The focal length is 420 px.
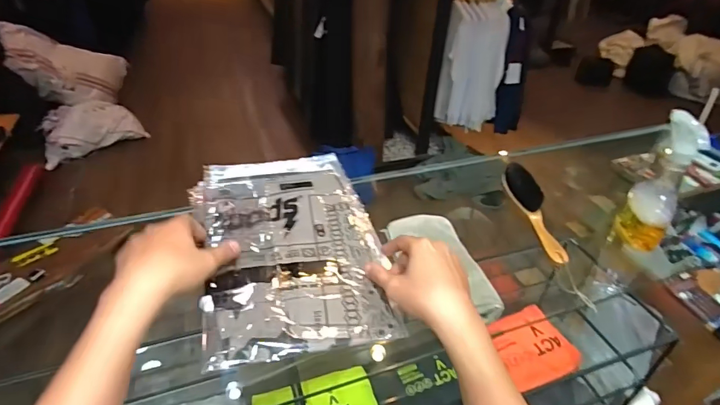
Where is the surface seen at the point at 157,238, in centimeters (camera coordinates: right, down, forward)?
(-20.4, 3.7, 42.2)

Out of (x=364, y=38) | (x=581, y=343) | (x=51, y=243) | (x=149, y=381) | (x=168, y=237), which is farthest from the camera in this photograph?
(x=364, y=38)

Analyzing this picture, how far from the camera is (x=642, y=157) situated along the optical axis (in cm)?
119.4

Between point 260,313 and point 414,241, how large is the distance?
182mm

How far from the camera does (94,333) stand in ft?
1.134

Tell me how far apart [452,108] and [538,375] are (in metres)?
1.888

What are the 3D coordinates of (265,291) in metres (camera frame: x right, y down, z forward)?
(-0.105, 0.099, 0.465)

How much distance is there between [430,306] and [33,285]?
64.76 inches

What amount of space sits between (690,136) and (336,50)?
6.865ft

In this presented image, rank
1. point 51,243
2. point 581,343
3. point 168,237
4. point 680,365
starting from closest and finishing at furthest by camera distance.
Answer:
1. point 168,237
2. point 680,365
3. point 581,343
4. point 51,243

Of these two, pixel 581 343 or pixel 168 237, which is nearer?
pixel 168 237

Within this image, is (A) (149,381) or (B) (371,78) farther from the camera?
(B) (371,78)

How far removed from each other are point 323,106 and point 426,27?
798 millimetres

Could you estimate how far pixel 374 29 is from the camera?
2350 mm

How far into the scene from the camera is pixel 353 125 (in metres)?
2.603

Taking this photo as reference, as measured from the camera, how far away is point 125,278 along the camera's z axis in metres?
0.377

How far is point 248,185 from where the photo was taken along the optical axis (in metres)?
0.611

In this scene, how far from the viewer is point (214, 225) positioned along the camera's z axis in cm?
54.3

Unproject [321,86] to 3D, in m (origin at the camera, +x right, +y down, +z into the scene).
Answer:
(-0.249, -0.751, 2.702)

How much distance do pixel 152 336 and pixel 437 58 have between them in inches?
85.64

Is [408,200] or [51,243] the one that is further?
[408,200]

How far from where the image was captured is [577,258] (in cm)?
118.3

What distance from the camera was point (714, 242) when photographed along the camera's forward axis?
4.195 ft
